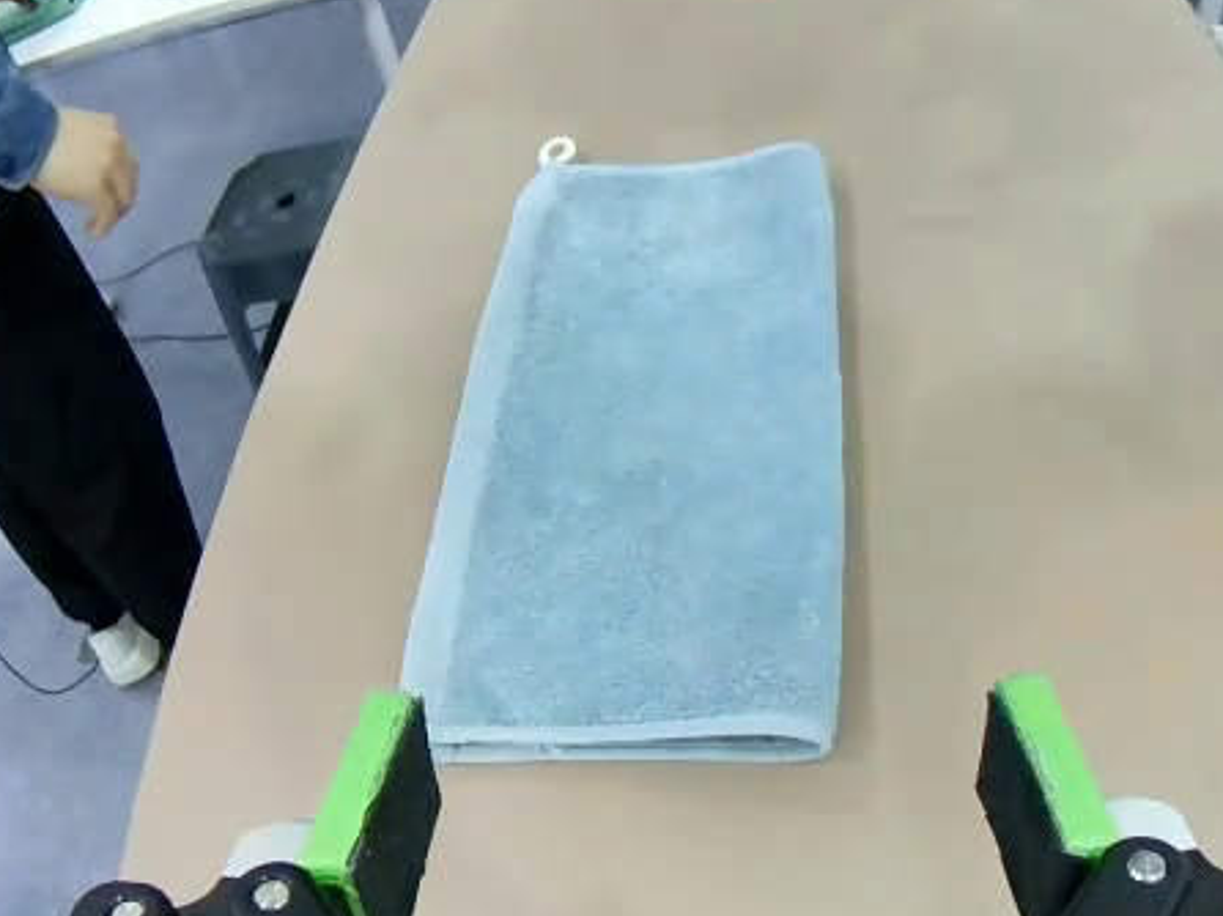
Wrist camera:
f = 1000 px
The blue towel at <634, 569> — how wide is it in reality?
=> Probably around 18.0 centimetres.
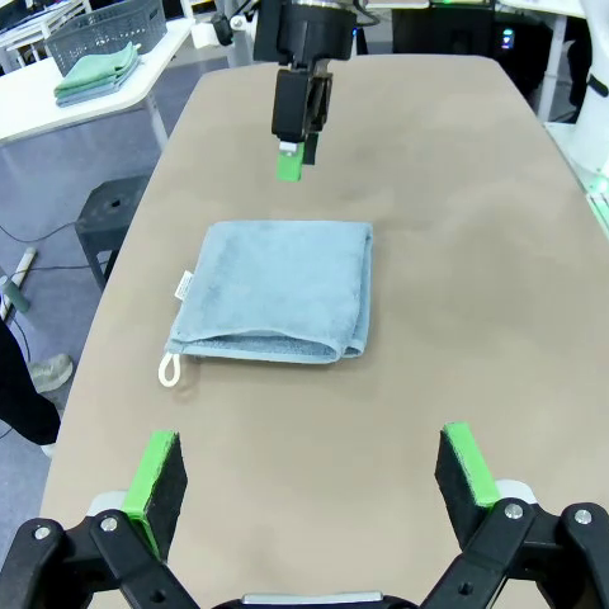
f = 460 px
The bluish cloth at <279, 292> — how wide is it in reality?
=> Probably around 18.7 centimetres.
